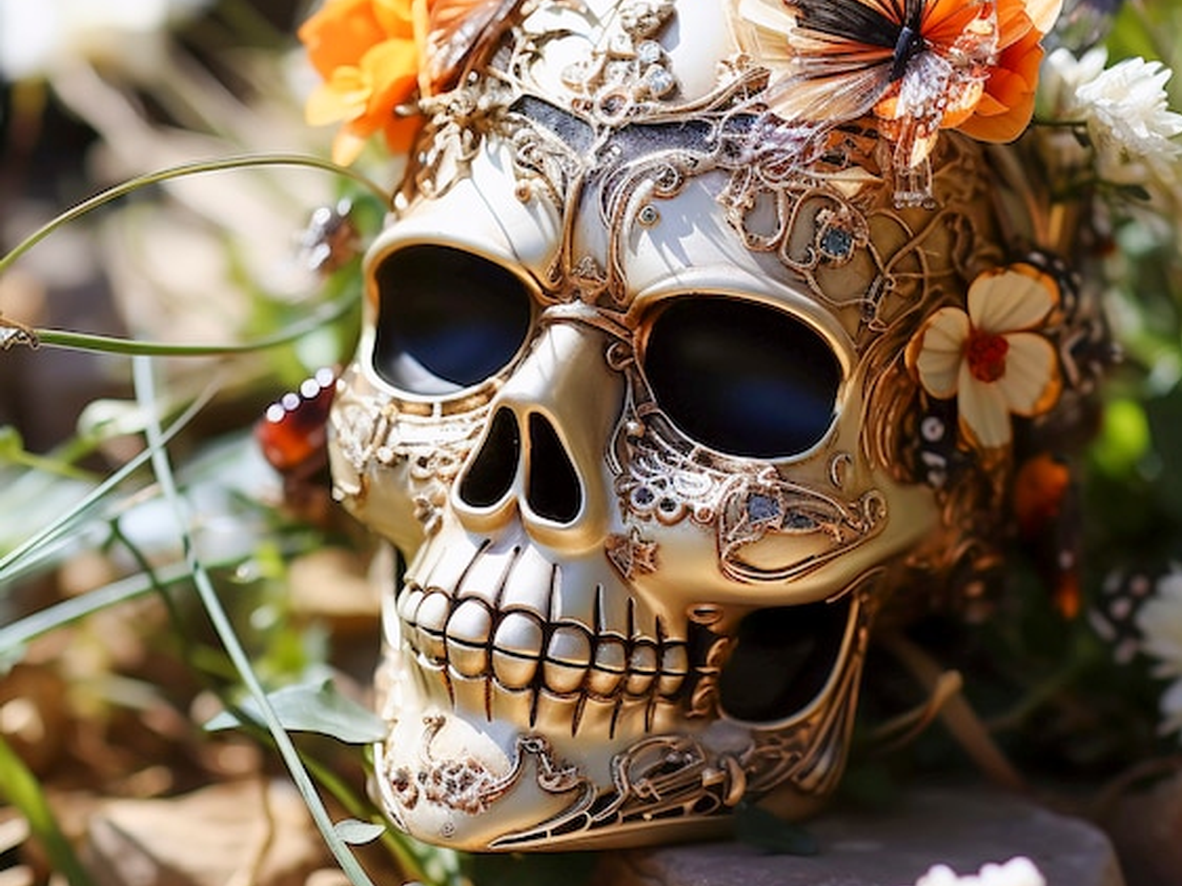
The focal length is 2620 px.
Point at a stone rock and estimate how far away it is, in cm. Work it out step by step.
Position in the image: (202, 863)
Opposite edges: (95, 882), (322, 842)
Span in pixels = √((322 − 95)² + (882 − 842)²) = 230 px
Physical span ≈ 3.6 cm
Distance = focal length × physical span / span in pixels = 2620 × 3.6 / 230 = 41.0 cm
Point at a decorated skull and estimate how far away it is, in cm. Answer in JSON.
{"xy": [686, 344], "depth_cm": 35.9}
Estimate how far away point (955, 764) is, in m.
0.414
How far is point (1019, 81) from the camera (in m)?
0.349
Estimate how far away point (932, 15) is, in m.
0.351
